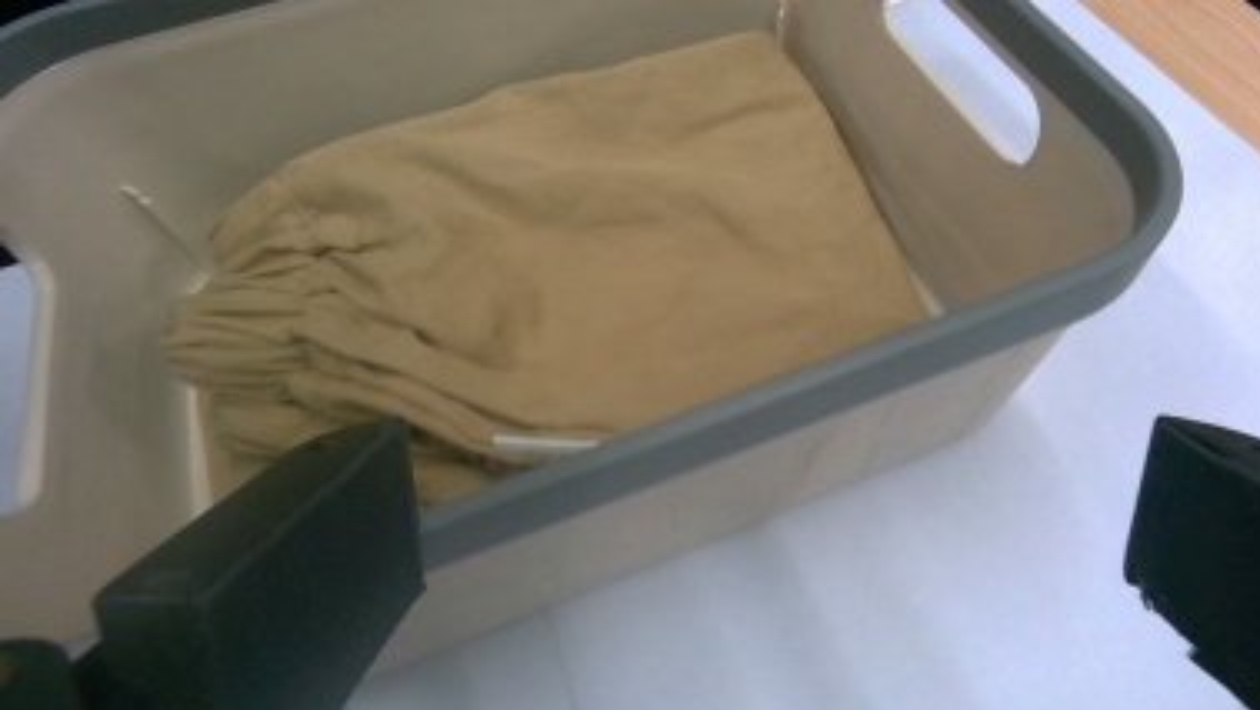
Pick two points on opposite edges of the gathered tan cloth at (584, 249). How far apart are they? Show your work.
Physical size ≈ 20.5 cm
Opposite edges: (205, 389), (843, 154)
Size in the image = √((843 - 205)² + (389 - 154)²) = 680 px
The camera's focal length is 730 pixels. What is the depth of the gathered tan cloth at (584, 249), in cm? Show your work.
Depth = focal length × physical size / size in the image = 730 × 20.5 / 680 = 22.0 cm
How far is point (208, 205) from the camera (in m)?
0.243
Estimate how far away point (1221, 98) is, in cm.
32.0
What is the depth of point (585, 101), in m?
0.244
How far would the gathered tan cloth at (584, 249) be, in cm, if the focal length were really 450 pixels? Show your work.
Depth = focal length × physical size / size in the image = 450 × 20.5 / 680 = 13.6 cm
